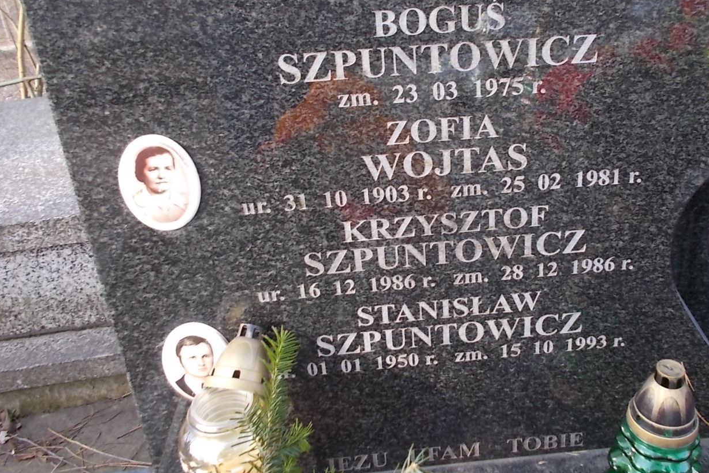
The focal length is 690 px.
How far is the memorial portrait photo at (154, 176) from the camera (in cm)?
80.3
